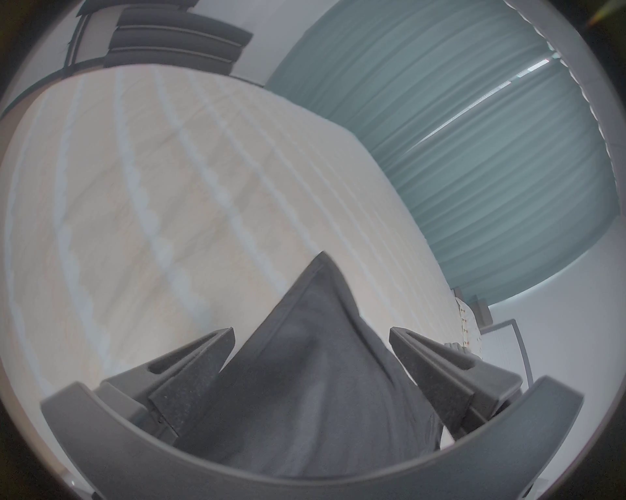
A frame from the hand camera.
Looking at the spot at pixel (468, 239) and the spot at pixel (351, 204), the camera sits closer to the spot at pixel (351, 204).
The straight-line distance between the spot at pixel (280, 351) and the spot at pixel (468, 239) is 168.1 centimetres.
From the viewpoint, the spot at pixel (454, 210) is farther than the spot at pixel (290, 364) by approximately 96.1 centimetres.
The vector from the spot at pixel (290, 126) to the spot at pixel (232, 135) has a length of 22.1 centimetres.
The spot at pixel (290, 126) is at a depth of 37.5 centimetres.
The camera is separated from the spot at pixel (232, 135) by 21.8 centimetres.
The camera depth at the spot at pixel (280, 351) is 13.5 centimetres.
